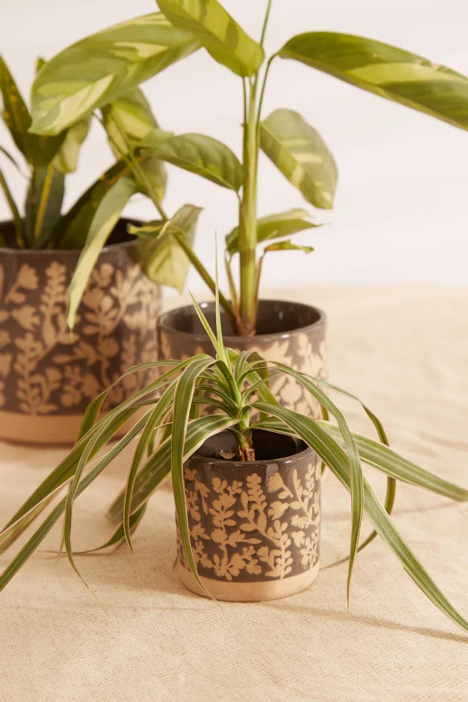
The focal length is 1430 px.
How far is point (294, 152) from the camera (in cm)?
128.9
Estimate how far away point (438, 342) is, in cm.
168.7
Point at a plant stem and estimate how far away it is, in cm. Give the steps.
Pixel: (248, 220)
Edge pixels: (246, 336), (250, 81)
Span in the image = sqrt((250 - 246)^2 + (336 - 81)^2) = 255 px
True span: about 22.4 cm
Depth = focal length * true span / span in the image = 1430 * 22.4 / 255 = 125.6 cm
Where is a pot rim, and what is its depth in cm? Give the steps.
Pixel: (234, 338)
Edge pixels: (157, 324), (326, 320)
Span in the image = sqrt((326 - 157)^2 + (324 - 320)^2) = 169 px
True span: about 14.8 cm
Depth = focal length * true span / span in the image = 1430 * 14.8 / 169 = 125.2 cm
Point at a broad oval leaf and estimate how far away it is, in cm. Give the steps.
Pixel: (105, 69)
Edge pixels: (31, 111), (178, 28)
Span in the image = sqrt((178 - 31)^2 + (111 - 28)^2) = 169 px
True span: about 13.9 cm
Depth = focal length * true span / span in the image = 1430 * 13.9 / 169 = 117.6 cm
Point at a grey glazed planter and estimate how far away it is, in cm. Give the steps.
Pixel: (253, 522)
Edge pixels: (229, 600), (280, 434)
Span in the image = sqrt((280 - 229)^2 + (600 - 434)^2) = 174 px
True span: about 12.8 cm
Depth = focal length * true span / span in the image = 1430 * 12.8 / 174 = 105.2 cm
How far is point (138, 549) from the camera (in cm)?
116.6
